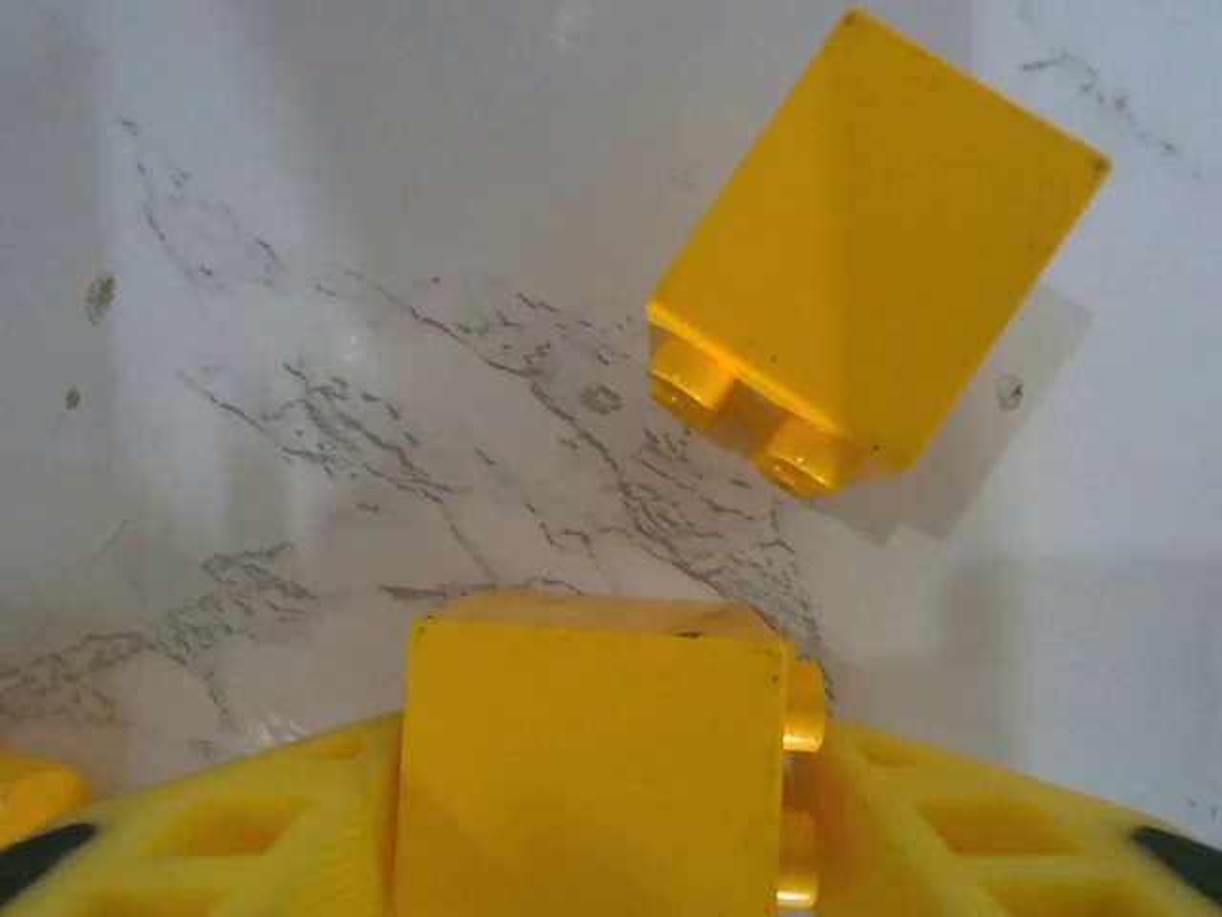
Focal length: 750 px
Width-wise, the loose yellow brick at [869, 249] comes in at 31 mm.
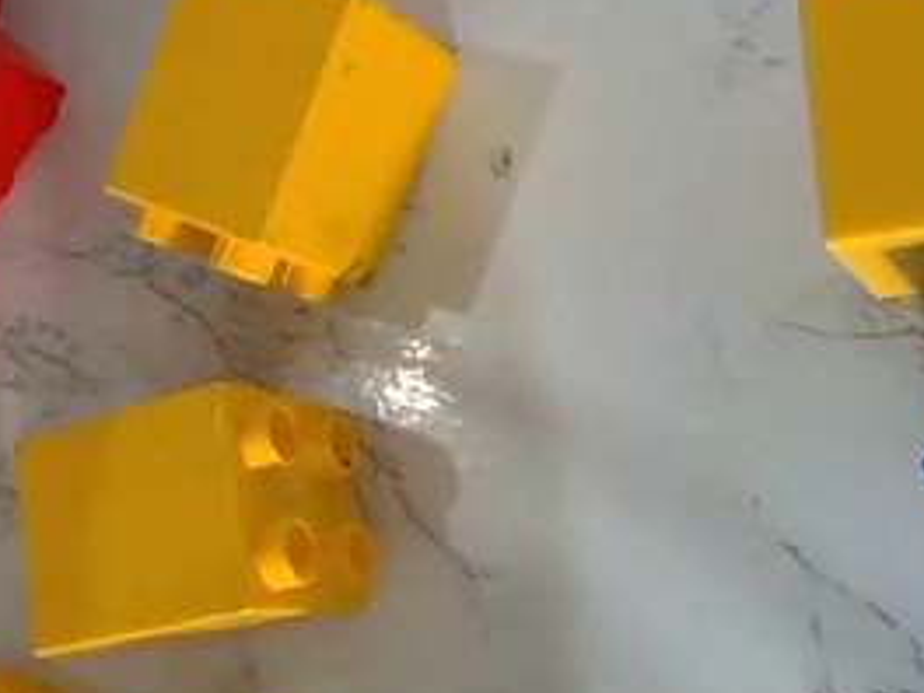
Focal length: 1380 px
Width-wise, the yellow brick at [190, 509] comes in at 33 mm.
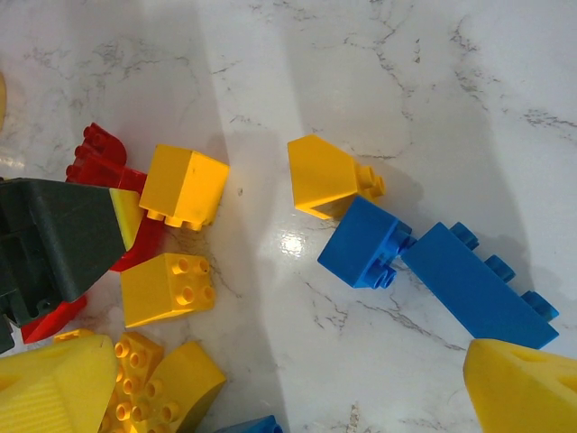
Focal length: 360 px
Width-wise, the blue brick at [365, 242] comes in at 26 mm.
